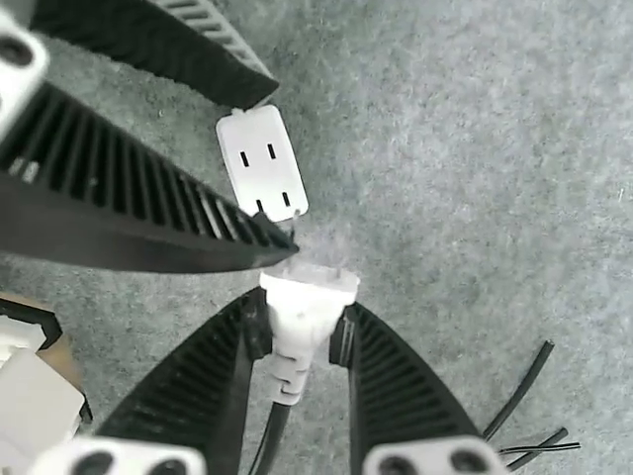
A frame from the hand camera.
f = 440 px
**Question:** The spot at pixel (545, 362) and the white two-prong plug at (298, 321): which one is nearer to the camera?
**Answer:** white two-prong plug at (298, 321)

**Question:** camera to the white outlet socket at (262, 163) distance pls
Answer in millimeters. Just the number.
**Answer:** 193

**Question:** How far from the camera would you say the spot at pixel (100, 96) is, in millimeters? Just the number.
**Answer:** 194

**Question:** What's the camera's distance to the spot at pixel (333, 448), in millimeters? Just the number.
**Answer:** 286

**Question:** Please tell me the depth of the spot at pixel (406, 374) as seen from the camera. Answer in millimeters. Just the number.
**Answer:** 93

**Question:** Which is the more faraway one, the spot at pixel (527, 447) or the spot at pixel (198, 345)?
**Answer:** spot at pixel (527, 447)

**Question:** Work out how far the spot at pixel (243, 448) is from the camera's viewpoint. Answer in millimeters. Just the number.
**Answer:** 276

